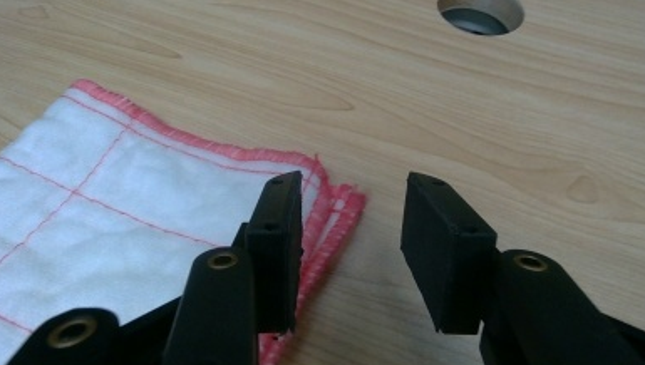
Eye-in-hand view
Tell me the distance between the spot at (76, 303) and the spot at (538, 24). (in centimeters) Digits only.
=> 26.2
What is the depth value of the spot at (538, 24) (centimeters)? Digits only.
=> 20.7
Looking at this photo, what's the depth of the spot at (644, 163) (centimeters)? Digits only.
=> 16.0
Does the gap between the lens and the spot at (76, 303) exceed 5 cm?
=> Yep
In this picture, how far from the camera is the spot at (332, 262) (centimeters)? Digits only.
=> 13.7
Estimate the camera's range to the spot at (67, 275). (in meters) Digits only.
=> 0.134
